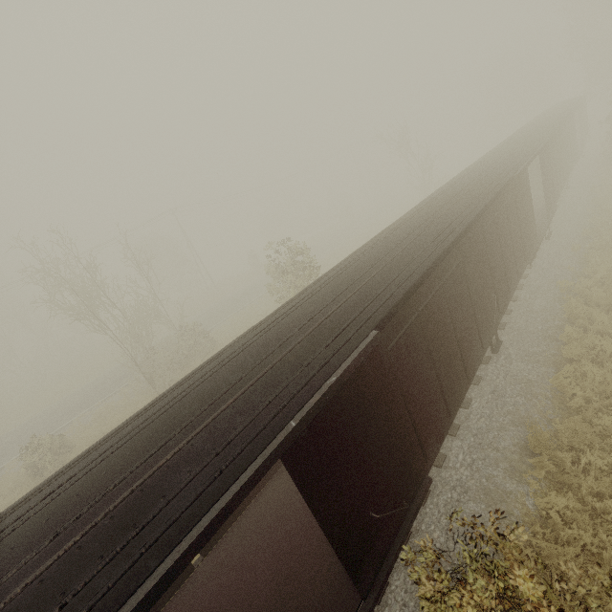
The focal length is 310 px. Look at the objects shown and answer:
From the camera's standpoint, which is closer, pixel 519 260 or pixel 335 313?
pixel 335 313

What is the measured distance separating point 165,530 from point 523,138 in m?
23.1

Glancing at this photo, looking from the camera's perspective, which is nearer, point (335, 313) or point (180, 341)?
point (335, 313)

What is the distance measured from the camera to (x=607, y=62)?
33719 mm

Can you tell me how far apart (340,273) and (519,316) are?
8223 mm

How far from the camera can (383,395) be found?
17.4ft

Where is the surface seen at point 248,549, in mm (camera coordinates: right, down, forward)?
(-1197, 5036, 6332)

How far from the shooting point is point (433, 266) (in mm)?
6633

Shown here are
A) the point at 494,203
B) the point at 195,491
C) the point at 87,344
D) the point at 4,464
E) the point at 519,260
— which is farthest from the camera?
the point at 87,344

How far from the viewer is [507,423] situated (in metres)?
8.09

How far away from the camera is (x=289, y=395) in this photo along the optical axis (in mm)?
4230

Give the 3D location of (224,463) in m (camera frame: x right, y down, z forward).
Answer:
(-0.94, 1.80, 3.51)

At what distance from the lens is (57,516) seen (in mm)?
3559

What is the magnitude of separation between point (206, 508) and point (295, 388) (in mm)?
1727

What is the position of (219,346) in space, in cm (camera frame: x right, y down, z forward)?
(-643, 302, 2273)

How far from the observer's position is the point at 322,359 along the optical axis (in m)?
4.73

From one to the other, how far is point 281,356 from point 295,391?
92cm

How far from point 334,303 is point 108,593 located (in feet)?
16.2

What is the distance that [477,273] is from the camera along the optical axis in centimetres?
858

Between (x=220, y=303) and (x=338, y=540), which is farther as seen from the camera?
(x=220, y=303)

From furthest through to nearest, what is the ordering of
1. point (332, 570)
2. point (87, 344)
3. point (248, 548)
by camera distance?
point (87, 344)
point (248, 548)
point (332, 570)
